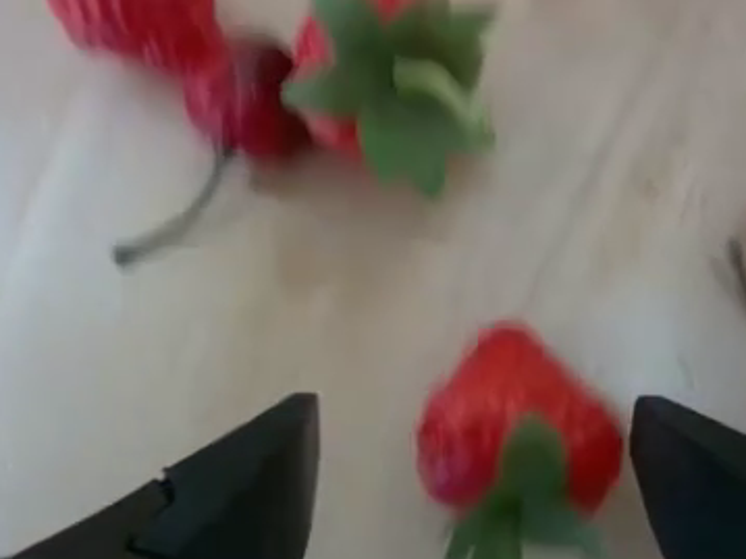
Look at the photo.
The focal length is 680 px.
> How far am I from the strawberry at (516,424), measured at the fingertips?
0.3 in
